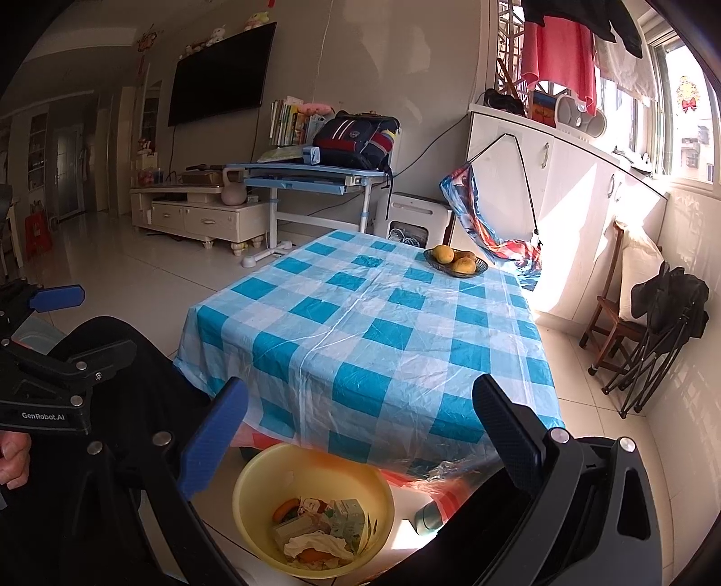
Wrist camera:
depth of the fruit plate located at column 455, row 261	58.4 cm
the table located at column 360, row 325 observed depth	37.4 cm
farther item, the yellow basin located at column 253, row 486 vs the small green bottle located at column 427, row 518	the small green bottle
